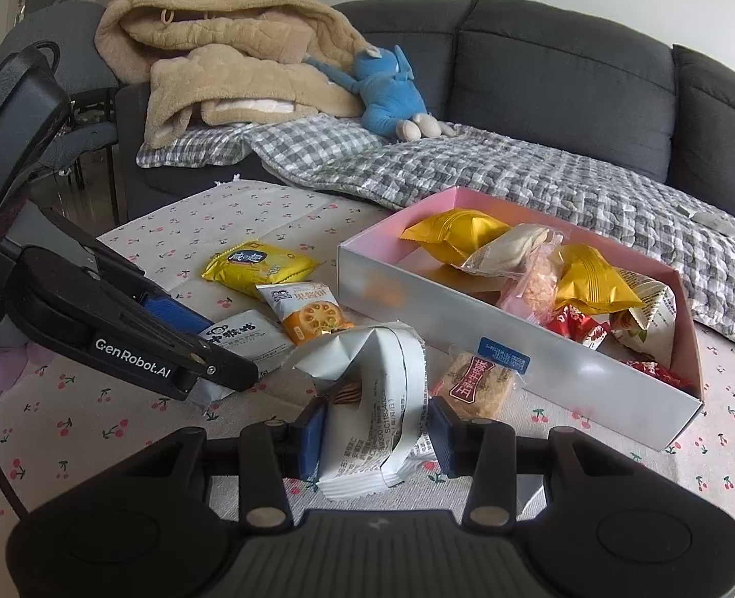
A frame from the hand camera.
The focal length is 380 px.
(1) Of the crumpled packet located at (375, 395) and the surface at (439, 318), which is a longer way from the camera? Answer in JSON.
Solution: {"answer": "surface at (439, 318)"}
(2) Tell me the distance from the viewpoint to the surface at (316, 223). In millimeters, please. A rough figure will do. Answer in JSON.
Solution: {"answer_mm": 419}
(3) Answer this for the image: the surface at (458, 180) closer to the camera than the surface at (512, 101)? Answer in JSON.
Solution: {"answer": true}
